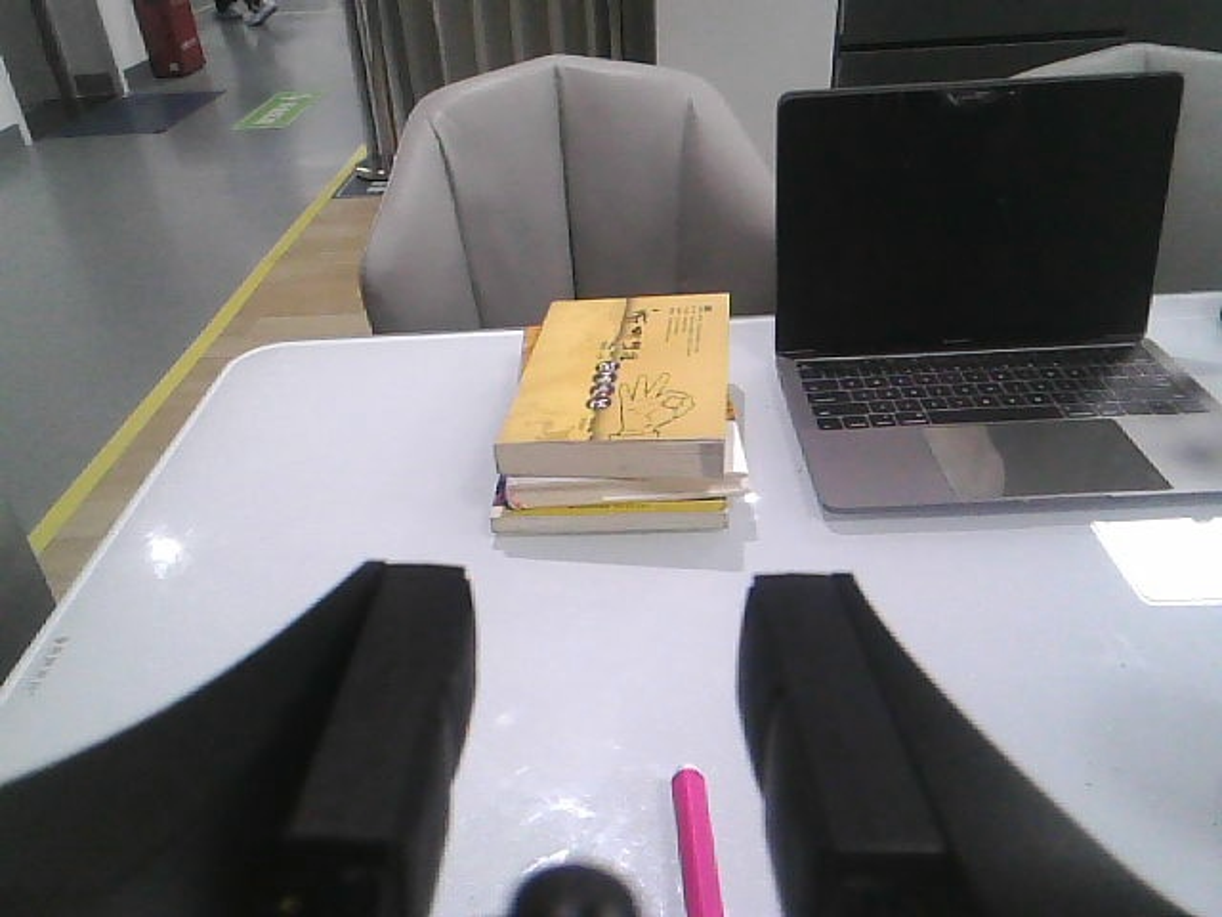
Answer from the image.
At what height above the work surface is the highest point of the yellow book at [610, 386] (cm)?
It reaches 6.8 centimetres.
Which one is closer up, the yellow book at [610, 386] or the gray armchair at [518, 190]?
It looks like the yellow book is nearer.
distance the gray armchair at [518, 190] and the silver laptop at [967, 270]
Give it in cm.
Somewhere around 53.5 centimetres.
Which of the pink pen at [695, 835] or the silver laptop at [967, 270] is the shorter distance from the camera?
Going with the pink pen.
